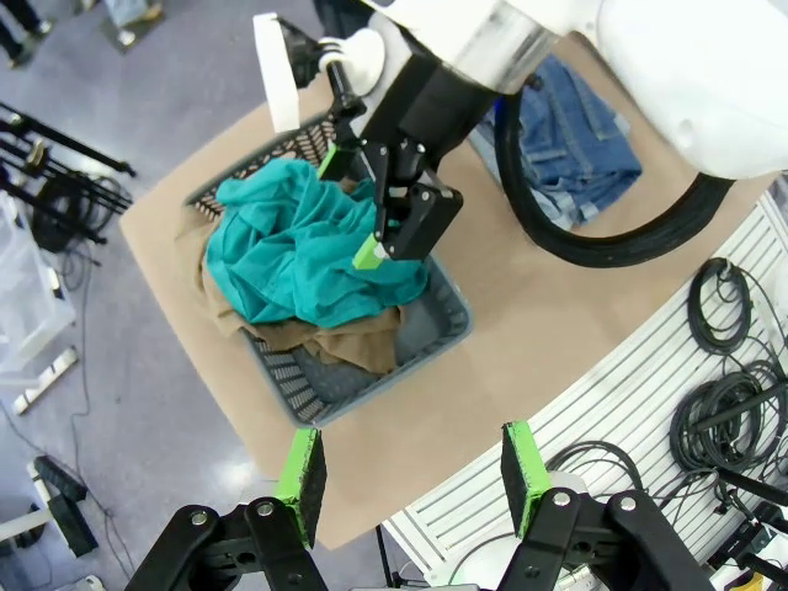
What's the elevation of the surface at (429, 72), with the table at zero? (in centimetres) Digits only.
37.8
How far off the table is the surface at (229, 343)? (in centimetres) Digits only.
0.0
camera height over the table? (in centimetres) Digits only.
58.7
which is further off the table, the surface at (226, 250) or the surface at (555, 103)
surface at (226, 250)
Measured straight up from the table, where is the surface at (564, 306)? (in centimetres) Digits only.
0.0
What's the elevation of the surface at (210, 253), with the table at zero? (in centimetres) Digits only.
15.3
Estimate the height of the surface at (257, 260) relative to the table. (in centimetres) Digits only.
15.5
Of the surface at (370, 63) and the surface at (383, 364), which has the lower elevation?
surface at (383, 364)
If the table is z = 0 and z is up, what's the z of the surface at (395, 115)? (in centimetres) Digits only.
35.0
